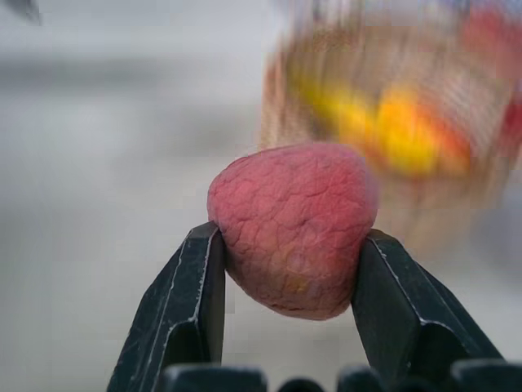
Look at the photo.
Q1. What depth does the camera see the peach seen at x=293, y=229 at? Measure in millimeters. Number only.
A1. 79

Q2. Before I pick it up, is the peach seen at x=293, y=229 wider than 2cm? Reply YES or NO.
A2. YES

